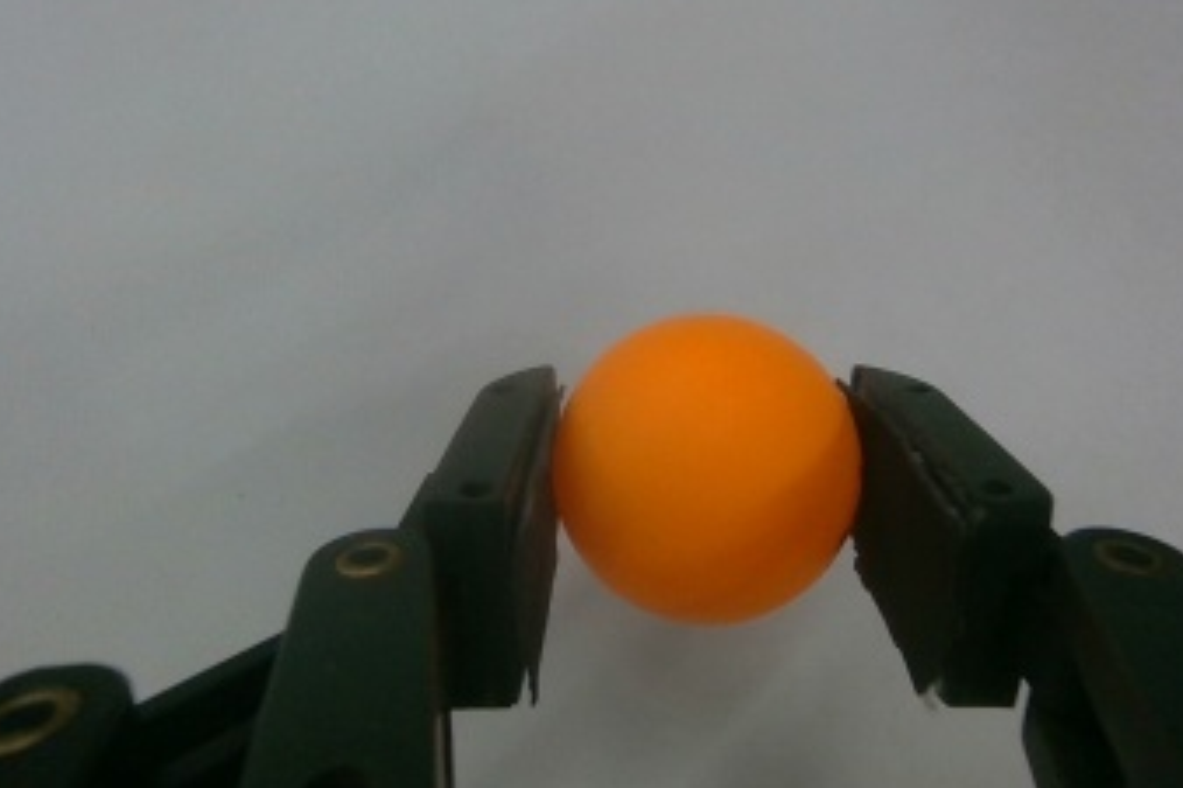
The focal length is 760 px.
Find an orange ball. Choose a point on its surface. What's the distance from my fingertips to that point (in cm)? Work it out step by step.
Where the fingertips would meet: at (695, 432), depth: about 11.4 cm
Orange ball: at (705, 453), depth: about 7.6 cm
Ahead = object depth - fingertip depth = 7.6 - 11.4 = -3.8 cm
Right of the fingertips: about -0.2 cm
Down from the fingertips: about 0.0 cm
Straight-line distance = sqrt(ahead^2 + right^2 + down^2) = sqrt((-3.8)^2 + (-0.2)^2 + 0.0^2) = 3.8 cm
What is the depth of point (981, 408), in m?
0.17
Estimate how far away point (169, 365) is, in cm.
15.3
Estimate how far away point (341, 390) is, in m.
0.15
